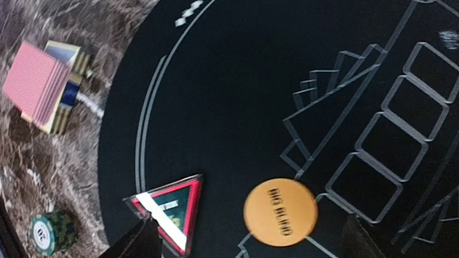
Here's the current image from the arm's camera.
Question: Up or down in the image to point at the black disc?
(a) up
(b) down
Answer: (a)

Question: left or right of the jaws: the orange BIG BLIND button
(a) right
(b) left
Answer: (a)

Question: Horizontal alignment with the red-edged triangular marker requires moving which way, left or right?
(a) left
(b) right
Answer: (a)

